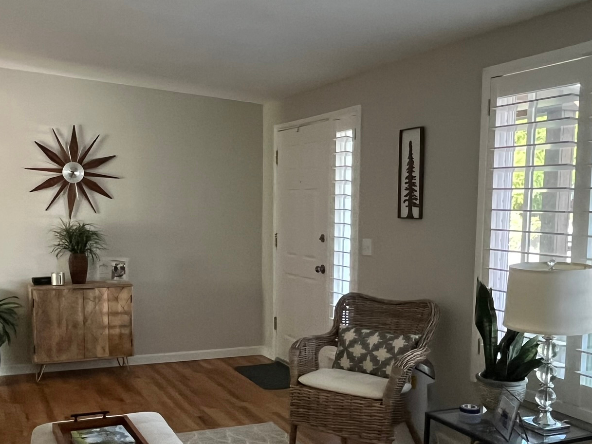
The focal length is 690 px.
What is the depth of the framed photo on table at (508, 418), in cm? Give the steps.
Edge pixels: (512, 392), (500, 434)
Physical size ≈ 18.0 cm
Size in pixels = sqrt((512 - 500)^2 + (434 - 392)^2) = 44 px
Distance = focal length * physical size / size in pixels = 690 * 18.0 / 44 = 282.3 cm
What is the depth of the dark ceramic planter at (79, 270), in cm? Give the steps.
Edge pixels: (78, 253), (78, 284)
Physical size ≈ 24.6 cm
Size in pixels = 284 - 253 = 31 px
Distance = focal length * physical size / size in pixels = 690 * 24.6 / 31 = 547.5 cm
